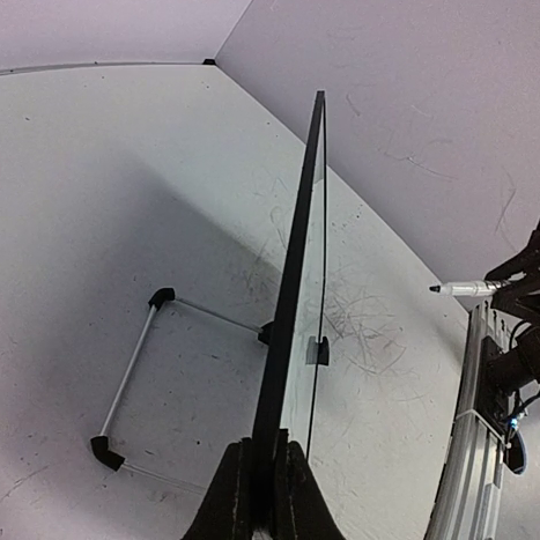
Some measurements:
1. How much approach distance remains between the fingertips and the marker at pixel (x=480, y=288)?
12.9 centimeters
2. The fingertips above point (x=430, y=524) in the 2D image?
Yes
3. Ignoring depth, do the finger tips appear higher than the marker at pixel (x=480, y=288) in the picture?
No
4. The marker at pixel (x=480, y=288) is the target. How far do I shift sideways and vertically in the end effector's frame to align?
Right by 13.2 centimeters, then down by 2.6 centimeters
